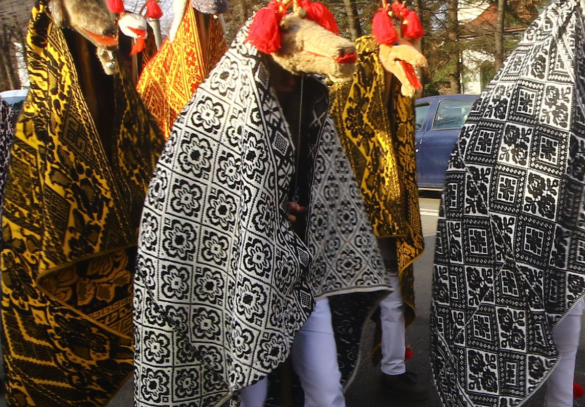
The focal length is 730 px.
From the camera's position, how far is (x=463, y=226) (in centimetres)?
318

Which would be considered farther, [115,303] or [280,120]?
[115,303]

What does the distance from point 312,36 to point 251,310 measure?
0.96 metres

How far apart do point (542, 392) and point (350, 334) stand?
54.8 inches

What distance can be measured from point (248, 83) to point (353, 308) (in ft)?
3.64

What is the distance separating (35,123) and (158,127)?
667 millimetres

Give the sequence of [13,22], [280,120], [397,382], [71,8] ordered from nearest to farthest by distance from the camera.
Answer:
[280,120] < [71,8] < [397,382] < [13,22]

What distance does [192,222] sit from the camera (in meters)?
2.52

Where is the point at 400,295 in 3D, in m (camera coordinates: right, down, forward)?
(0.57, 0.50, 4.00)

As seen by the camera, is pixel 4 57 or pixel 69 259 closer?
pixel 69 259

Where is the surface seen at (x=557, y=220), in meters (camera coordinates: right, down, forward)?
(1.03, 0.07, 2.99)

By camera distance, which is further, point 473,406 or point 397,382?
point 397,382

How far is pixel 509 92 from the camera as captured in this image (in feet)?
10.1

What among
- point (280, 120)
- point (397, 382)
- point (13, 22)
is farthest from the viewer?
point (13, 22)

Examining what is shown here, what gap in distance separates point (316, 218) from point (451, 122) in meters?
9.38

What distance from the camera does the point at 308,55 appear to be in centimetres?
251

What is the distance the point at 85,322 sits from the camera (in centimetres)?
304

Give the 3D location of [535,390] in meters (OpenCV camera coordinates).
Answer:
(0.96, 0.75, 3.03)

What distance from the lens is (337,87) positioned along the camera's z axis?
3999 millimetres

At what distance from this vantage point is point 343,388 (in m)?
2.97

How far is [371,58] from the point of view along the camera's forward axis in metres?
3.97

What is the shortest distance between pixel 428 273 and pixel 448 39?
66.6ft

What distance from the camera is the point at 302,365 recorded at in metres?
2.75
